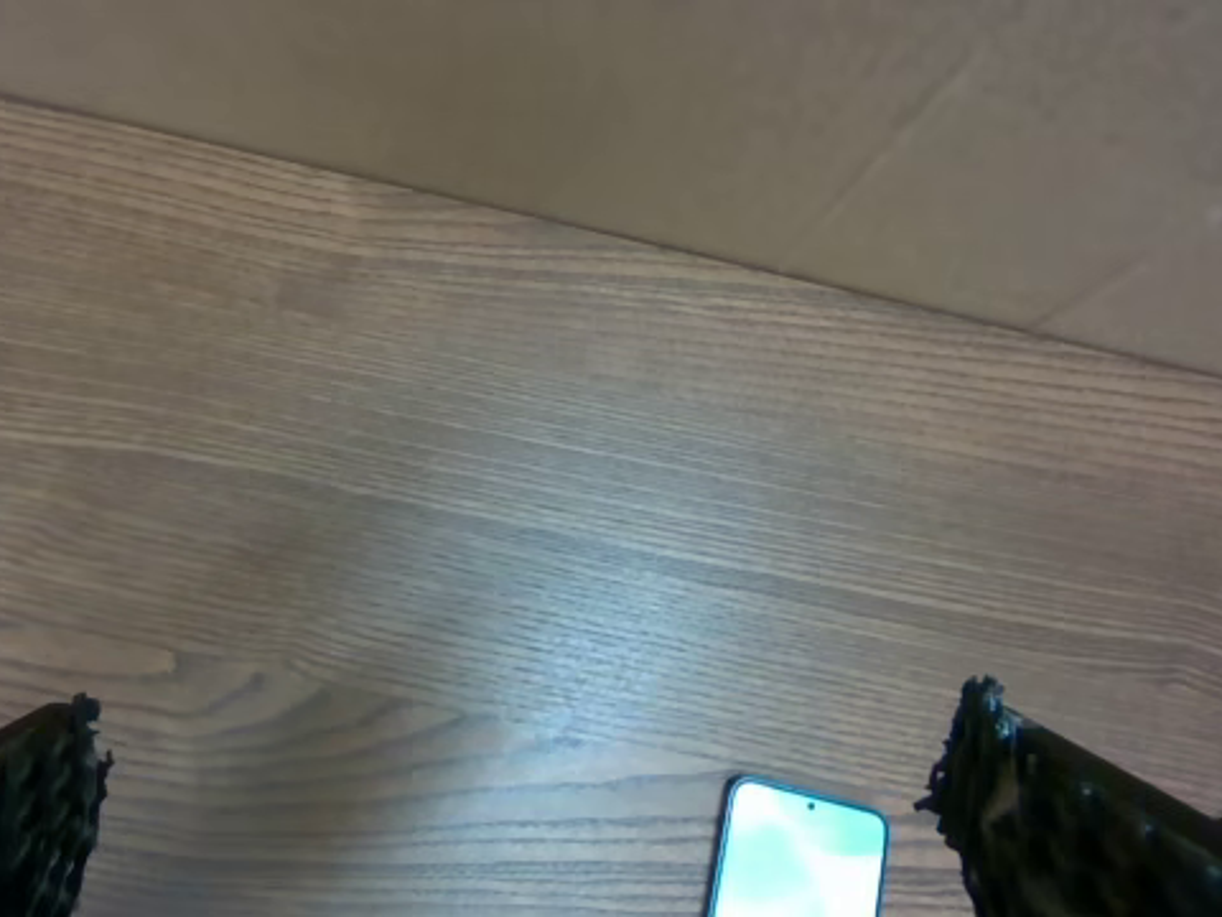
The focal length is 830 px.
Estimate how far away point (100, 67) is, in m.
0.40
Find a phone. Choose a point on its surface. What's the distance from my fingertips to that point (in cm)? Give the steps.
Where the fingertips would meet: pixel (487, 753), depth ≈ 9.5 cm
Phone: pixel (803, 841), depth ≈ 37.2 cm
Forward = object depth - fingertip depth = 37.2 - 9.5 = 27.7 cm
Right of the fingertips ≈ 14.0 cm
Down from the fingertips ≈ 13.9 cm
Straight-line distance = sqrt(forward^2 + right^2 + down^2) = sqrt(27.7^2 + 14.0^2 + 13.9^2) = 34.0 cm
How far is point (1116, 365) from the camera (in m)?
0.46
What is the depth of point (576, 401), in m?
0.42
